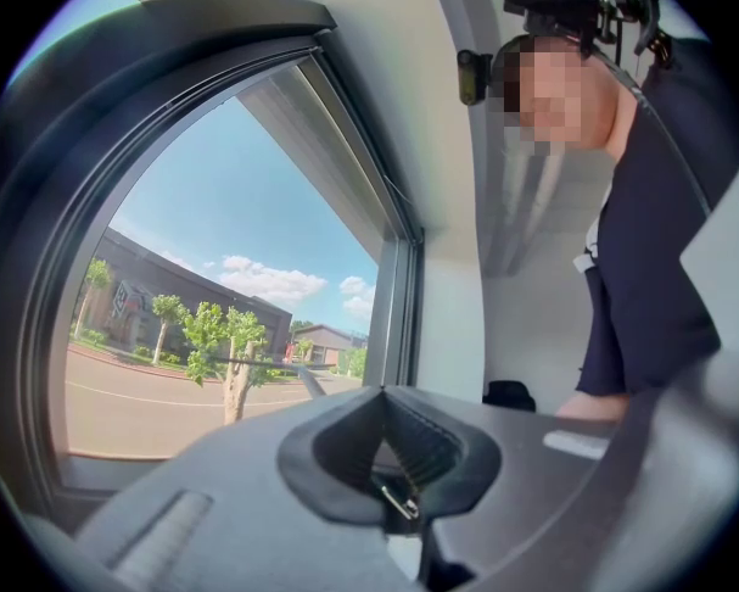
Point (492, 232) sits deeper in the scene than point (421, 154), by 53 cm.
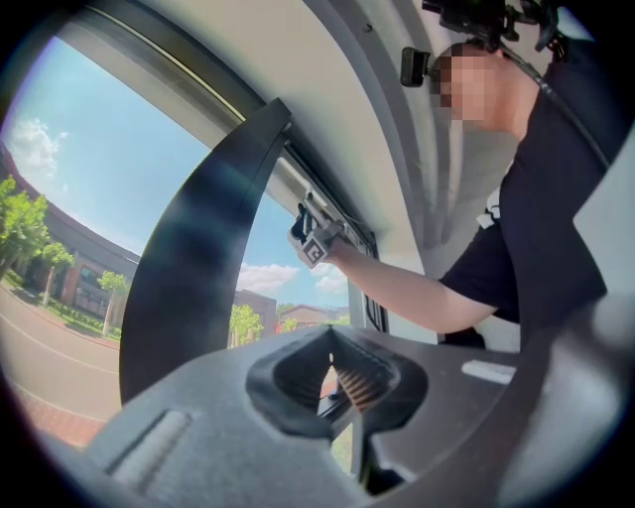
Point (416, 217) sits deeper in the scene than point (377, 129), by 73 cm.
